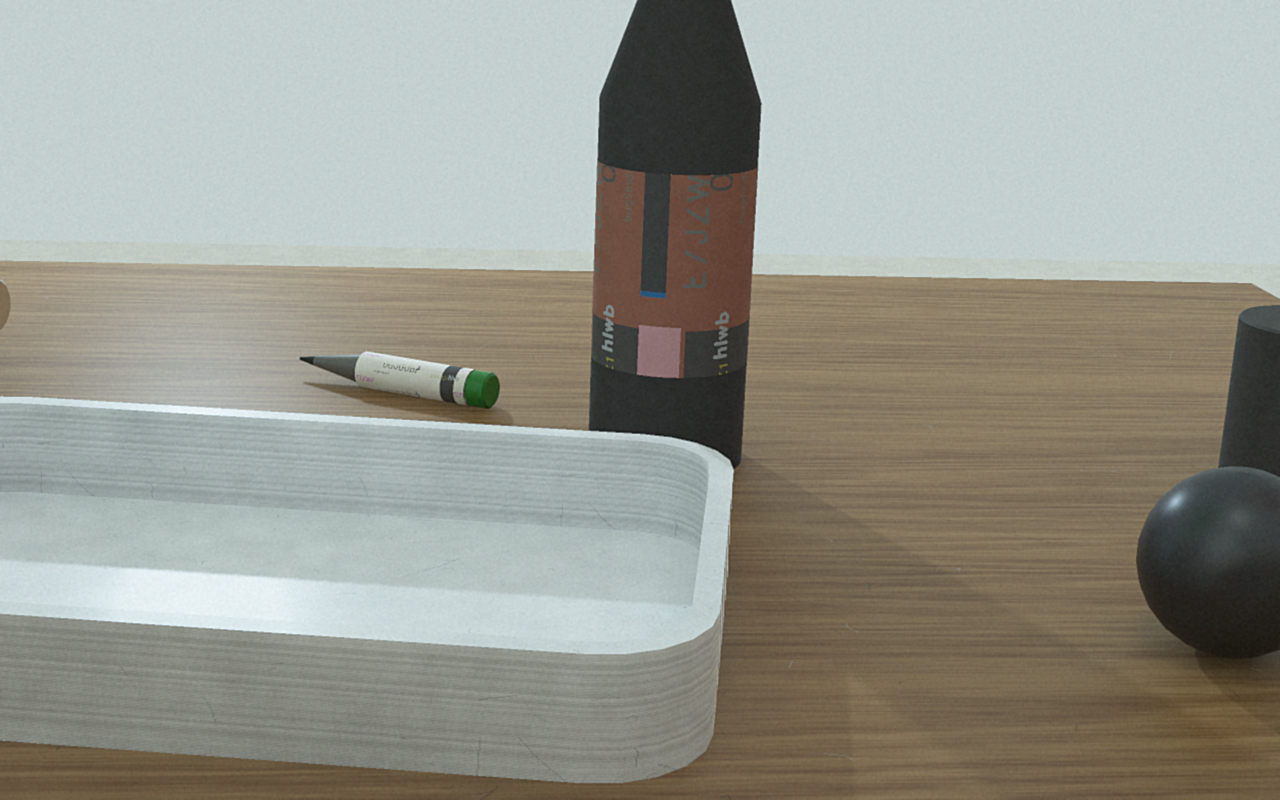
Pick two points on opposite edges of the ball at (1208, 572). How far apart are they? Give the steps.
Actual size ≈ 5.3 cm
Edges: (1208, 470), (1208, 652)
Size in pixels = 652 − 470 = 182 px
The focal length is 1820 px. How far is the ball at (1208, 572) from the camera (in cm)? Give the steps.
Distance from the camera = focal length × actual size / size in pixels = 1820 × 5.3 / 182 = 53.0 cm
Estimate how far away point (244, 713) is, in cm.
45.8
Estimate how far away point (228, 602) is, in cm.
54.8
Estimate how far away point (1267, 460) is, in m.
0.683
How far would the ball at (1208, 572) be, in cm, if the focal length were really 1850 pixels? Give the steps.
Distance from the camera = focal length × actual size / size in pixels = 1850 × 5.3 / 182 = 53.9 cm
